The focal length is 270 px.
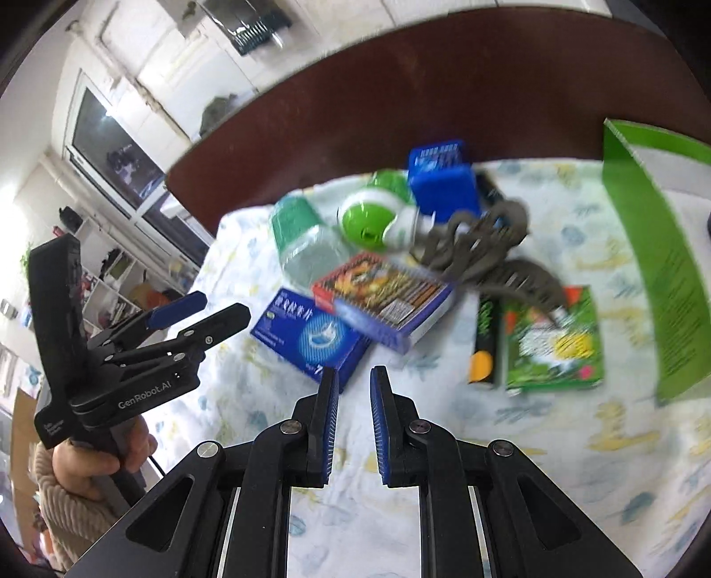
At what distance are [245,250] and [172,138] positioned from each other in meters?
0.977

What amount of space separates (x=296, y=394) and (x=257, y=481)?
15.3 centimetres

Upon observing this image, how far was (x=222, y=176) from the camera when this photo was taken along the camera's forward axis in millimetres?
334

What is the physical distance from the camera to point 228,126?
0.256m

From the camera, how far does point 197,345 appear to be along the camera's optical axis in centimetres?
14.2

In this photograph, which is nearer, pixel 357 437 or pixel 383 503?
pixel 383 503

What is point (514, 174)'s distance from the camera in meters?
0.204

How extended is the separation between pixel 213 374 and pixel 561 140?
1.379ft

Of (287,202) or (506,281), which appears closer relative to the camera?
(506,281)

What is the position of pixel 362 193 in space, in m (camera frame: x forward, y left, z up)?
(0.203, -0.007, 0.087)

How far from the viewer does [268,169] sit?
306 mm

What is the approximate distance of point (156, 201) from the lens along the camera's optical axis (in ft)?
4.316

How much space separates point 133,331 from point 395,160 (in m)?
0.289

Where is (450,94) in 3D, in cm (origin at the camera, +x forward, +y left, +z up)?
(17.1, -8.2, 17.7)

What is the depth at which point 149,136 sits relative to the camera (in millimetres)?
802

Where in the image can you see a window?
(111, 150)

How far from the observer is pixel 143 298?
176.5cm

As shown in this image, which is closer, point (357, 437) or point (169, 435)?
point (357, 437)
